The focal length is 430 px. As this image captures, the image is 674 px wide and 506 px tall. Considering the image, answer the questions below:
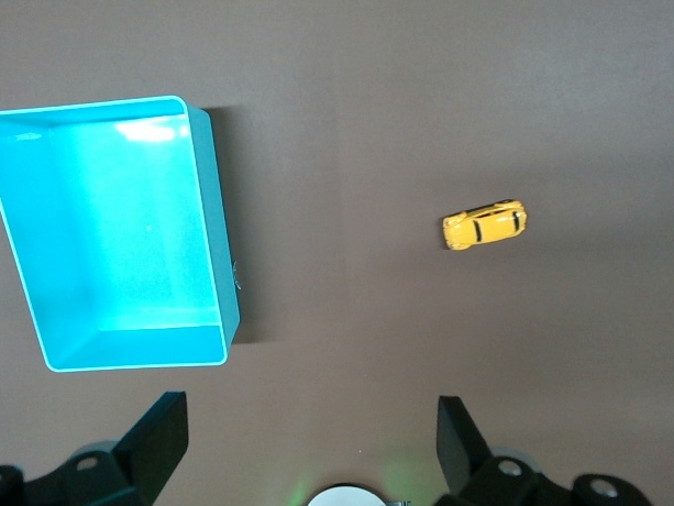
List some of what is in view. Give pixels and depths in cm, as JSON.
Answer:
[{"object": "car", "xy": [486, 223], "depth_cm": 53.9}, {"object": "bin", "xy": [216, 233], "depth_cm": 54.2}]

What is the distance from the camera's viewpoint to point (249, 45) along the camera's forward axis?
0.532 meters

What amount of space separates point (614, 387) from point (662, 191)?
292mm

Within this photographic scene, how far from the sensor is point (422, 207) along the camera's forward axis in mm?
574

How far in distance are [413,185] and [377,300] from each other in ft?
0.557

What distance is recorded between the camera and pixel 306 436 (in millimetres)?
675

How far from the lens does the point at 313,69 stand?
1.756ft

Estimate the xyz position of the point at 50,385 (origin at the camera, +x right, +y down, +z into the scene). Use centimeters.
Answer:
(-45.7, 21.1, 67.3)

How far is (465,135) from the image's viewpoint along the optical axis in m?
0.548

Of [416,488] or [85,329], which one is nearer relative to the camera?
[85,329]

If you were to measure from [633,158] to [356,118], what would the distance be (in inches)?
14.23

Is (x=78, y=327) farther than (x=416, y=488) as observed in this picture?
No

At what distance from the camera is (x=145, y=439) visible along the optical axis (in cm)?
12.1

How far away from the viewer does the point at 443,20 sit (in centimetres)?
51.4

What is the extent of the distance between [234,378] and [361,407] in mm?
200

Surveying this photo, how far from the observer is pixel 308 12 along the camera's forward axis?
0.519 meters

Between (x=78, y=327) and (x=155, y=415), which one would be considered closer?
(x=155, y=415)

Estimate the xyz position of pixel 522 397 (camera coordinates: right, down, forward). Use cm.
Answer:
(28.2, 22.0, 63.9)
